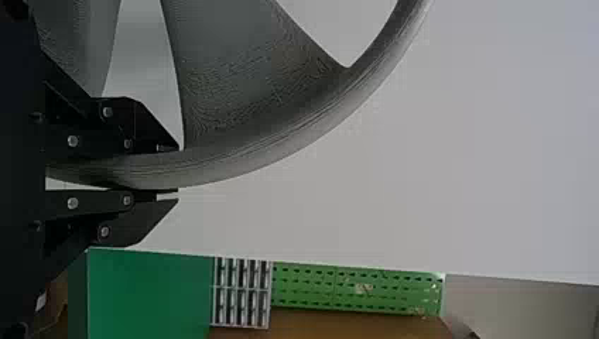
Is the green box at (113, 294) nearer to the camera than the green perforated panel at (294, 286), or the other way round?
the green box
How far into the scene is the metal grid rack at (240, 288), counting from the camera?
~1.143 m
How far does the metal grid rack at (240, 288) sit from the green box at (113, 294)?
~0.711 m
